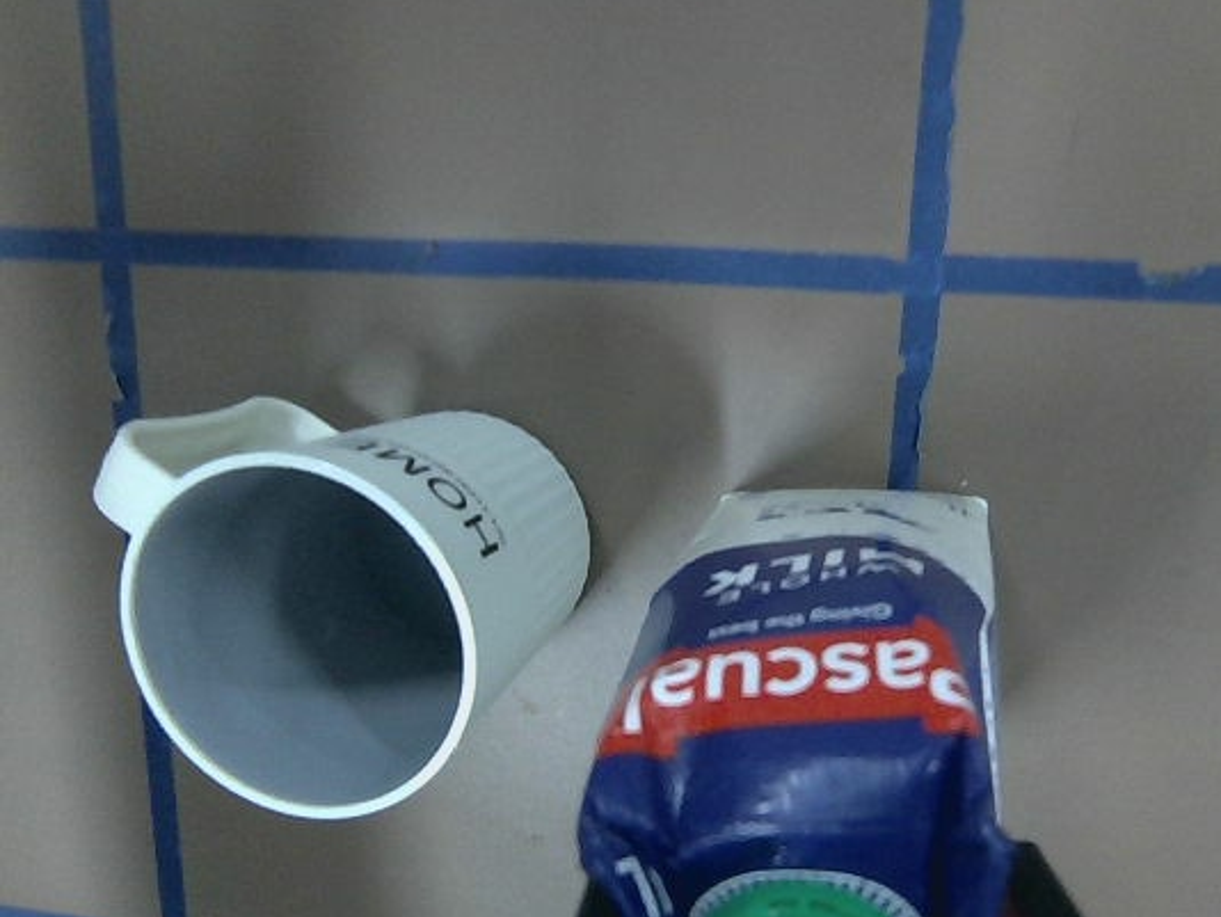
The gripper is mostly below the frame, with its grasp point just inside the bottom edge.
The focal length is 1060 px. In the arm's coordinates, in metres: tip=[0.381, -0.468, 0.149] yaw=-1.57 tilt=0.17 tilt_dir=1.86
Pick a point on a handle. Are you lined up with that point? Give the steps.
Handle: pixel (149, 451)
Going straight down, the gripper lands at: (861, 633)
Offset right in the image ≈ -0.158 m
Offset up in the image ≈ 0.062 m
Image right, in the arm's axes = (cos(yaw), sin(yaw)) = (cos(-1.57), sin(-1.57)) = (0.001, -1.000)
Image up, in the arm's axes = (-sin(yaw), cos(yaw)) = (1.000, 0.001)
Move = offset right · image right + offset up · image up = -0.158 · (0.001, -1.000) + 0.062 · (1.000, 0.001) = (0.062, 0.158) m
New position = tip + move = (0.381, -0.468) + (0.062, 0.158) = (0.443, -0.310) m
Distance to move = √(0.062² + 0.158²) = 0.170 m
Lined up (within 0.02 m)? 0.170 ≥ 0.02, so no
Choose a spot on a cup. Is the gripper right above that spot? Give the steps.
Cup: pixel (337, 588)
Going straight down, the gripper lands at: (861, 633)
Offset right in the image ≈ -0.147 m
Offset up in the image ≈ 0.017 m
Image right, in the arm's axes = (cos(yaw), sin(yaw)) = (cos(-1.57), sin(-1.57)) = (0.001, -1.000)
Image up, in the arm's axes = (-sin(yaw), cos(yaw)) = (1.000, 0.001)
Move = offset right · image right + offset up · image up = -0.147 · (0.001, -1.000) + 0.017 · (1.000, 0.001) = (0.017, 0.147) m
New position = tip + move = (0.381, -0.468) + (0.017, 0.147) = (0.398, -0.321) m
Distance to move = √(0.017² + 0.147²) = 0.148 m
Lined up (within 0.02 m)? 0.148 ≥ 0.02, so no
